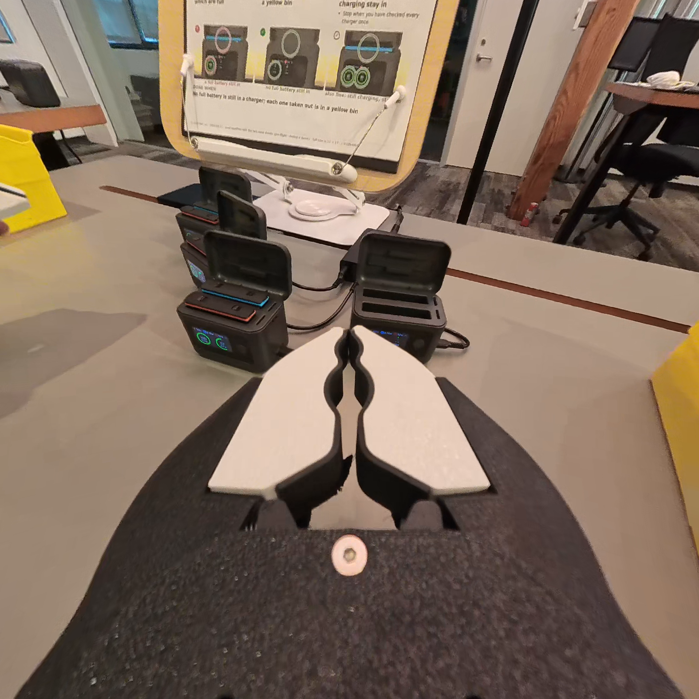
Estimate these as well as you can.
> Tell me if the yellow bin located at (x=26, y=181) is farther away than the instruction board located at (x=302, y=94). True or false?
true
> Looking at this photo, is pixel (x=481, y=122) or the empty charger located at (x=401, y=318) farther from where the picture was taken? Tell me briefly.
Looks like pixel (x=481, y=122).
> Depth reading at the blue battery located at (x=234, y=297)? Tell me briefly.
About 23.3 centimeters.
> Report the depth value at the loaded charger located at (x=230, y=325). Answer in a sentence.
The loaded charger located at (x=230, y=325) sits about 21.7 centimeters away.
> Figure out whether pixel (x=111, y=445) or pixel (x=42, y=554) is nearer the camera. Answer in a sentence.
Pixel (x=42, y=554) is the nearer one.
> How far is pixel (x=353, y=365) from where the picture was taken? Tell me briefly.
Maybe 12.2 centimeters.
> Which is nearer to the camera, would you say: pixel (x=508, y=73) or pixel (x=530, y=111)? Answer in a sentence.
That would be pixel (x=508, y=73).
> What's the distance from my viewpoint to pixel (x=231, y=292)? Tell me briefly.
23.5 centimeters or so.
